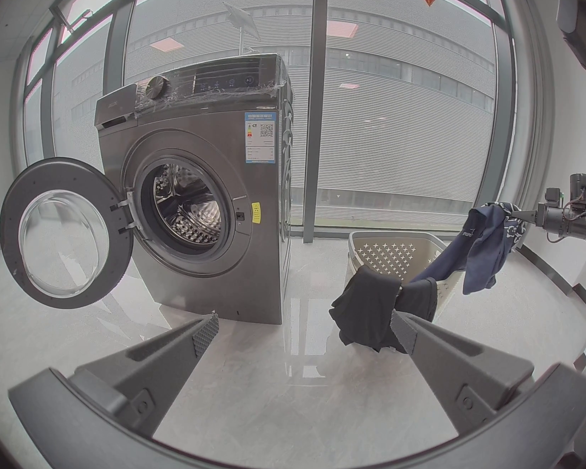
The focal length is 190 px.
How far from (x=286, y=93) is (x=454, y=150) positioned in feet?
4.46

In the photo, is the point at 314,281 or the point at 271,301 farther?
the point at 314,281

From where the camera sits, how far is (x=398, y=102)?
0.87 meters

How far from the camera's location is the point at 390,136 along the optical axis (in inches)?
38.81

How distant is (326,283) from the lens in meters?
0.92

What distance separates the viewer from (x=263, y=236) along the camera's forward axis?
0.48 m

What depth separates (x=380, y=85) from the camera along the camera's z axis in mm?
826

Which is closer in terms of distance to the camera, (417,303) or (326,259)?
(417,303)

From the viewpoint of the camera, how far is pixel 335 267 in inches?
40.45

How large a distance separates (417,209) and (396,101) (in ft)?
2.64

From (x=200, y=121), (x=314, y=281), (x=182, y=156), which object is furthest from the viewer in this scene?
(x=314, y=281)

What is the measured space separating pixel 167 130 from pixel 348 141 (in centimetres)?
99.1

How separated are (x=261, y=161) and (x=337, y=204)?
0.97 metres

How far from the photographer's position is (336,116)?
0.96m

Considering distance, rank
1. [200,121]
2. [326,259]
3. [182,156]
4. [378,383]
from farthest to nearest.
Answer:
[326,259]
[378,383]
[182,156]
[200,121]

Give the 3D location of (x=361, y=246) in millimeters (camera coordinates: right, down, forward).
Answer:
(258, 49, 674)

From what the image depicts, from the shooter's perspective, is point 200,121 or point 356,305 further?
point 356,305

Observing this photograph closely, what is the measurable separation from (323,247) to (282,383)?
834mm

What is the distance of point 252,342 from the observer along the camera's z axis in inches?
25.00

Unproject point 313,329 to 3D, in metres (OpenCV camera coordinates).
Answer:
(0.078, 0.378, 0.686)

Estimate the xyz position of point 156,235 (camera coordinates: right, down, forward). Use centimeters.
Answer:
(-45.2, 0.9, 53.5)

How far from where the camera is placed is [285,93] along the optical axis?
1.213 ft

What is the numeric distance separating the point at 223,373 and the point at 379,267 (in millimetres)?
710
